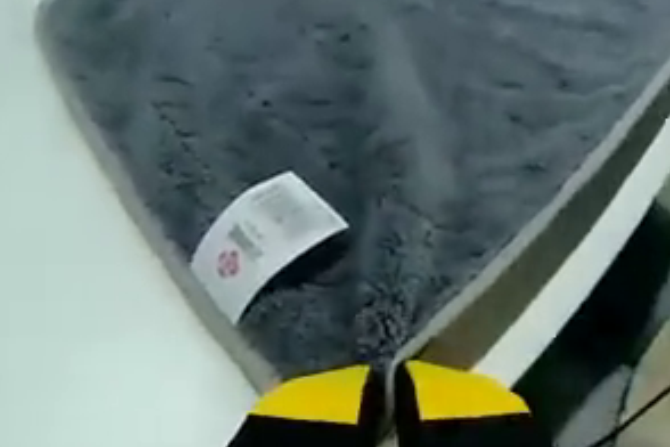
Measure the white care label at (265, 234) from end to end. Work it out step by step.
Physical size ≈ 4.7 cm
Edge pixels: (204, 287), (315, 192)
Apparent size = √((315 − 204)² + (287 − 192)²) = 146 px
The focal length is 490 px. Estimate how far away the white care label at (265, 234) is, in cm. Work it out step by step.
Depth = focal length × physical size / apparent size = 490 × 4.7 / 146 = 15.8 cm
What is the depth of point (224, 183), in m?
0.166
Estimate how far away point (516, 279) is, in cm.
17.8
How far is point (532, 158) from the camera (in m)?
0.180
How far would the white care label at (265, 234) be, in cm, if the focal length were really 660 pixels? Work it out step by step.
Depth = focal length × physical size / apparent size = 660 × 4.7 / 146 = 21.2 cm
